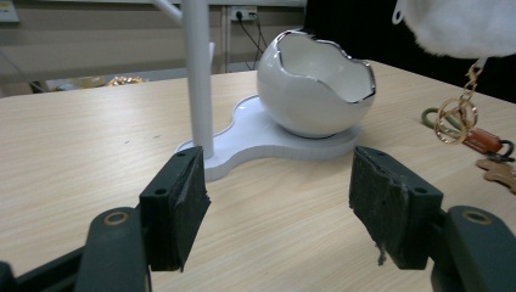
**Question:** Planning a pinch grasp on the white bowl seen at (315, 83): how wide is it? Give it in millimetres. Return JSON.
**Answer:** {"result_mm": 124}

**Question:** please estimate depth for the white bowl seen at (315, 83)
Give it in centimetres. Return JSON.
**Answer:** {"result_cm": 24.2}

